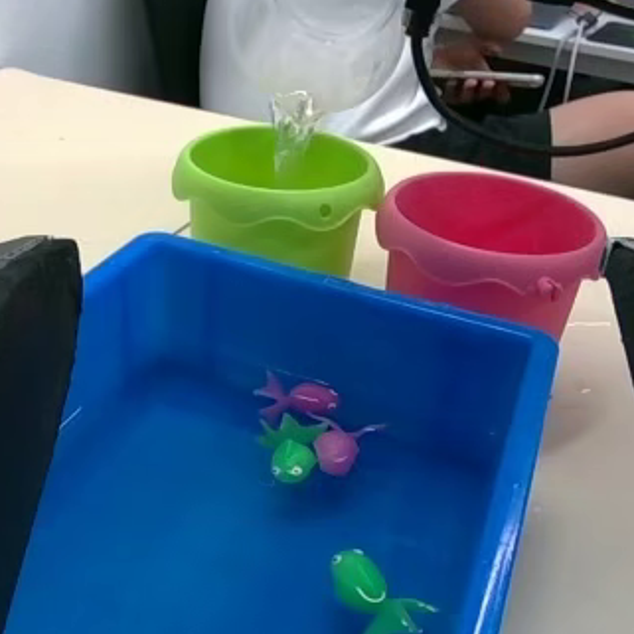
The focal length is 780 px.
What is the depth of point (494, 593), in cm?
22.0
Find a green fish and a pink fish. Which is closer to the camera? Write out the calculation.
Green fish: at (358, 579), depth ~ 26.4 cm
Pink fish: at (311, 397), depth ~ 34.9 cm
Depths: 26.4 < 34.9
Answer: green fish
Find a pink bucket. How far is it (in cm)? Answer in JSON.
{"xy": [473, 218], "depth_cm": 41.3}
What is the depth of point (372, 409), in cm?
34.5
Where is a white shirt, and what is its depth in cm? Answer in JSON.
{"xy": [397, 111], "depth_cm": 98.0}
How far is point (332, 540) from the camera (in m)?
0.301
